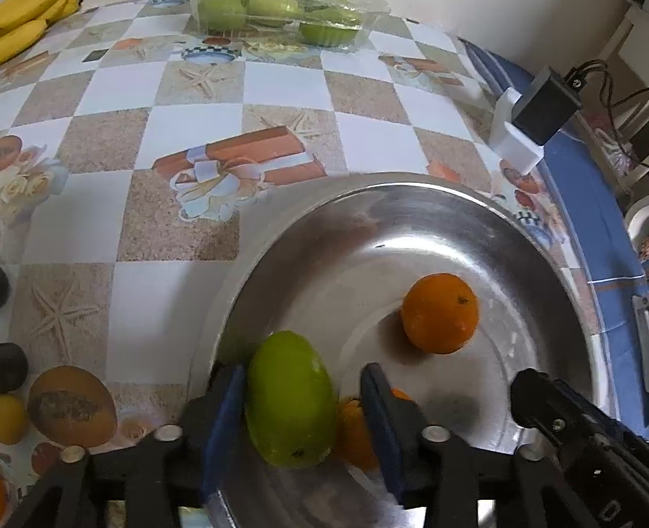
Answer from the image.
Query: The steel bowl near 498,220 or the green mango near 289,399, which one's closer?
A: the green mango B: the steel bowl
Result: A
Query: The spot at 148,357 or the spot at 367,282, which one's closer?
A: the spot at 148,357 B: the spot at 367,282
Result: A
Query: The spot at 101,153 or the spot at 205,16, which one's closer?
A: the spot at 205,16 B: the spot at 101,153
Result: B
Query: The spot at 569,297 or the spot at 103,509, which one's closer?
A: the spot at 569,297 B: the spot at 103,509
Result: B
Query: Say the depth of the spot at 311,103.
A: 9.1 in B: 19.2 in
Result: A
Query: In the actual world, the green mango near 289,399 is how far from the steel bowl near 498,220?
A: 6.4 in B: 3.8 in
Result: A
Query: Next, the distance between the spot at 205,16 and the spot at 311,103.
A: 5.8 in B: 2.7 in
Result: A
